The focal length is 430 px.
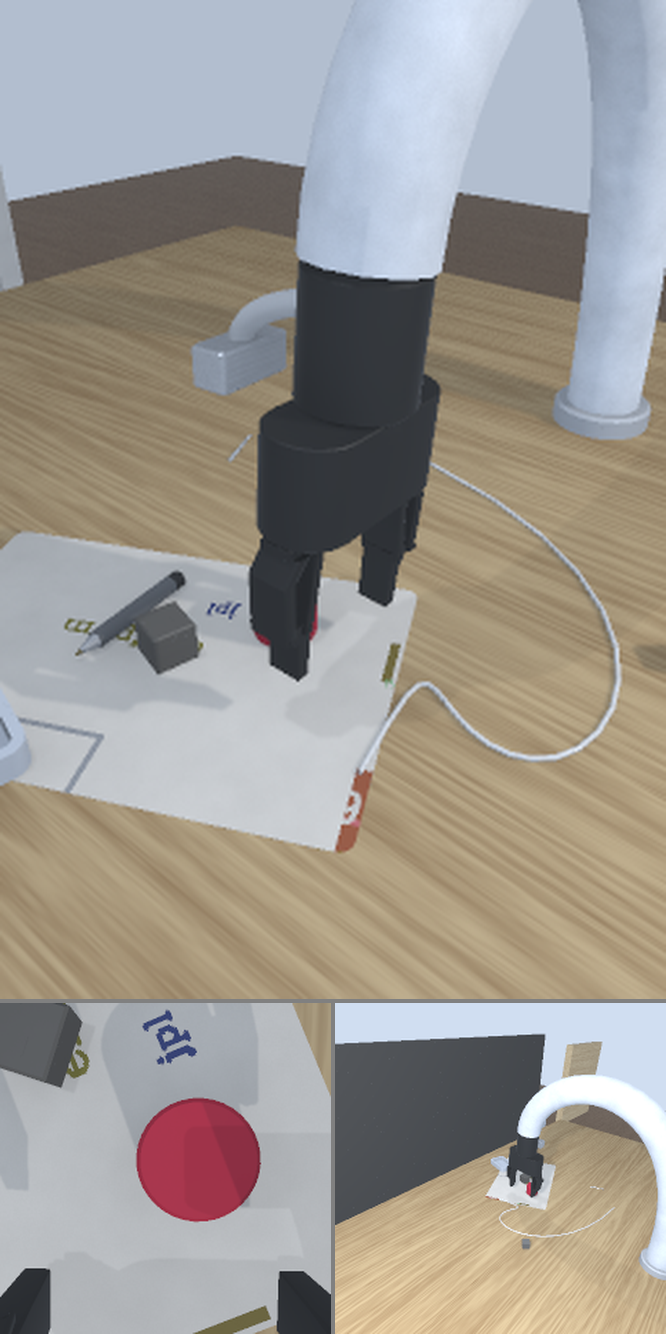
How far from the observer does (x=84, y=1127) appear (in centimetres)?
17.7

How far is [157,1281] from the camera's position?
0.185 meters

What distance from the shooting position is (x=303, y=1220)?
0.603 ft

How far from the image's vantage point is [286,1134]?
18.0cm
